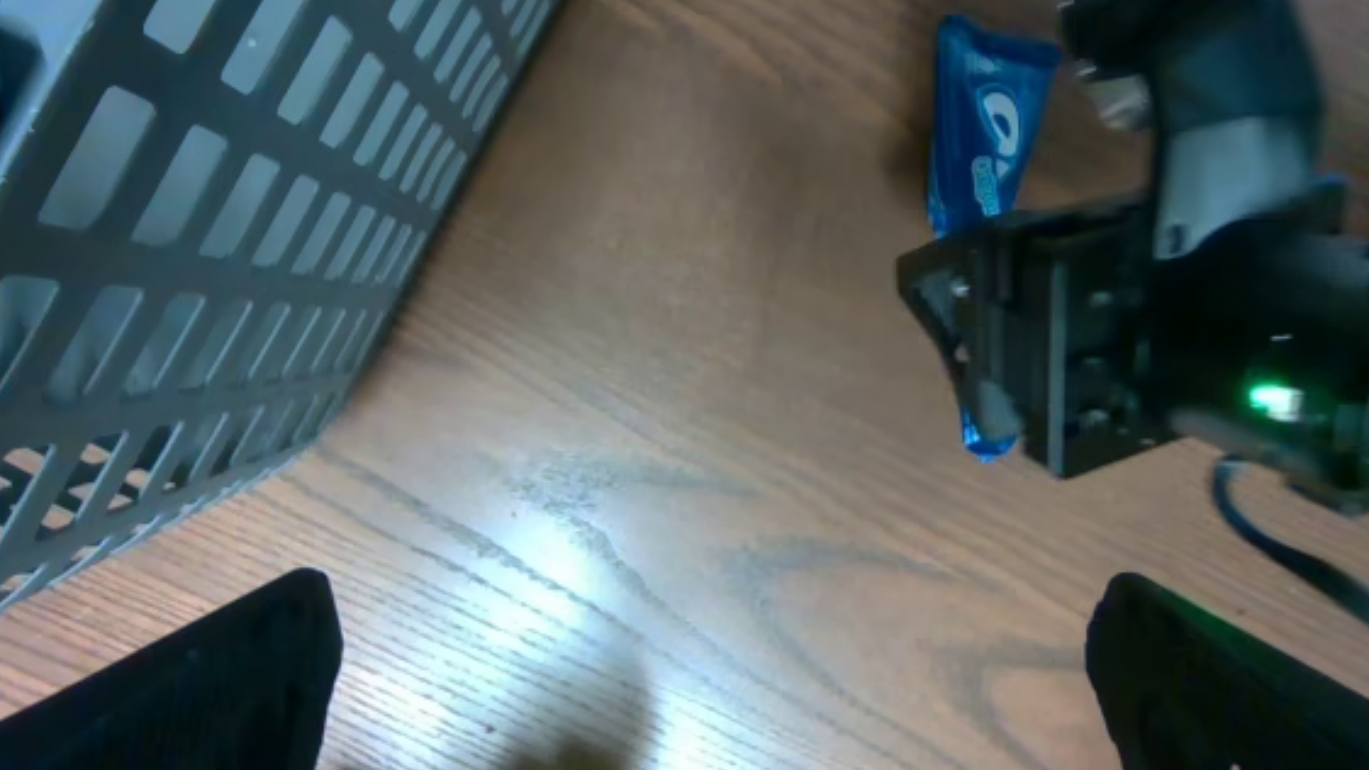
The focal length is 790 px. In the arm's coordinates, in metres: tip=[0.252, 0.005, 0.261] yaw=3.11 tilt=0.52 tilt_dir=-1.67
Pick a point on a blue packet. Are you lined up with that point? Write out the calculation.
Blue packet: pixel (992, 67)
Going straight down, the gripper lands at: (686, 450)
Error right in the image ≈ 0.127 m
Error up in the image ≈ 0.163 m
Image right, in the arm's axes = (cos(yaw), sin(yaw)) = (cos(3.11), sin(3.11)) = (-1.000, 0.032)
Image up, in the arm's axes = (-sin(yaw), cos(yaw)) = (-0.032, -1.000)
Move = error right × image right + error up × image up = 0.127 × (-1.000, 0.032) + 0.163 × (-0.032, -1.000) = (-0.132, -0.159) m
New position = tip + move = (0.252, 0.005) + (-0.132, -0.159) = (0.120, -0.154) m
Length of the move = √((-0.132)² + (-0.159)²) = 0.207 m
Lined up (within 0.02 m)? 0.207 ≥ 0.02, so no
